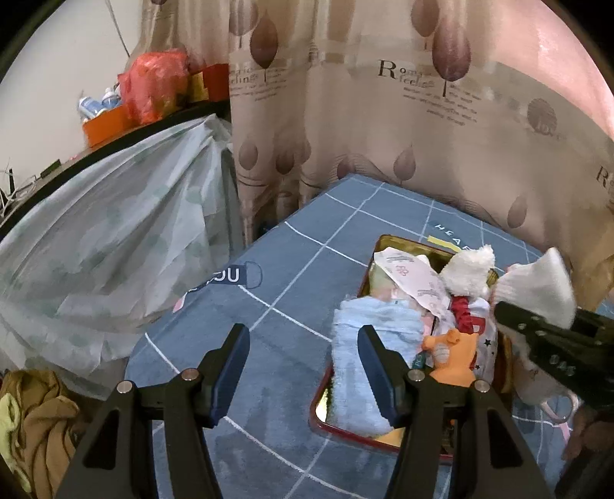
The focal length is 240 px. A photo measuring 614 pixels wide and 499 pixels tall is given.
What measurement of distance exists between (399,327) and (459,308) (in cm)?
11.7

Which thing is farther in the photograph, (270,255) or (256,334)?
(270,255)

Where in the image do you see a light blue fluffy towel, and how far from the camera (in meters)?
[350, 371], 0.150 meters

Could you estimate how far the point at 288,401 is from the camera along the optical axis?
186mm

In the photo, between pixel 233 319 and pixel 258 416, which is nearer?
pixel 258 416

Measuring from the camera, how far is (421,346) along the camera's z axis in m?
0.185

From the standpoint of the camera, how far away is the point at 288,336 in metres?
0.237

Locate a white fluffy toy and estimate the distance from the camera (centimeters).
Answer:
(466, 265), 20.7 centimeters

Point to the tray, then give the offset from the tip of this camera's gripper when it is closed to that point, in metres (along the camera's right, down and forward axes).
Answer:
(403, 242), offset (0.127, -0.063, 0.146)

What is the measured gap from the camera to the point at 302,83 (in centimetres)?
46.1

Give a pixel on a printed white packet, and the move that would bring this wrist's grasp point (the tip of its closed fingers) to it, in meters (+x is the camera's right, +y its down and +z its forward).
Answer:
(415, 280), offset (0.115, -0.018, 0.092)

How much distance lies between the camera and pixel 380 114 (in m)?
0.415

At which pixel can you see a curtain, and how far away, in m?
(384, 115), 0.411 m

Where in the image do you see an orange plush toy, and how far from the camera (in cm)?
(453,357), 15.5 cm

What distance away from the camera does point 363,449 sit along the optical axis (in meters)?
0.149

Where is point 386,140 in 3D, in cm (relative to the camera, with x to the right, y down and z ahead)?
(18.5, -27.5, 44.6)

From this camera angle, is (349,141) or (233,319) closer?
(233,319)

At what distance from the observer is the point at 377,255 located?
0.794ft

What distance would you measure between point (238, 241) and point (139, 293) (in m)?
0.381

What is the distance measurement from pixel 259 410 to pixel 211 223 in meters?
0.590

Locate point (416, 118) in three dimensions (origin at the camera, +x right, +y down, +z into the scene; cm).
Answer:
(23.3, -29.8, 37.3)

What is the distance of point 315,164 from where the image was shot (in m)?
0.539

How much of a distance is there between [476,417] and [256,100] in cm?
59.1
